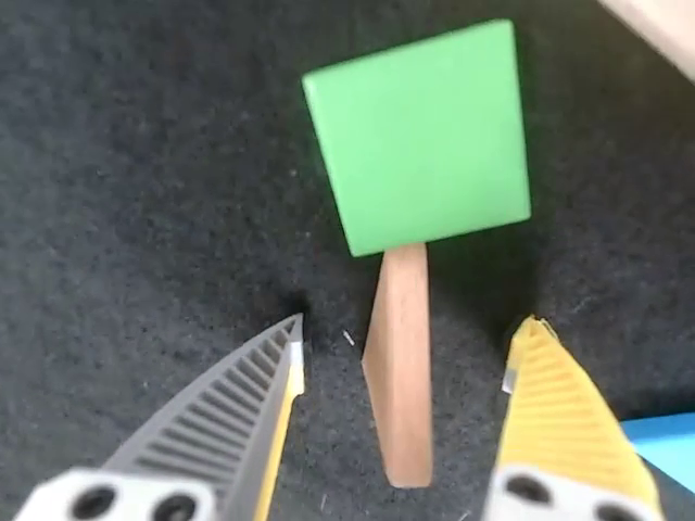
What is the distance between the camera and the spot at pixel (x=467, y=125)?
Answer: 88 mm.
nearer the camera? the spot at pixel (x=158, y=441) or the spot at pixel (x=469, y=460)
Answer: The spot at pixel (x=158, y=441).
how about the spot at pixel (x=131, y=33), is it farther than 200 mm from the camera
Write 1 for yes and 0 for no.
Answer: 0
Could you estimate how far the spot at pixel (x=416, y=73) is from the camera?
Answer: 84 mm.
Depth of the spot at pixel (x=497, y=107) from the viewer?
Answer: 87 mm.
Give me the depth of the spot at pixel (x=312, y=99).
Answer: 85 mm.
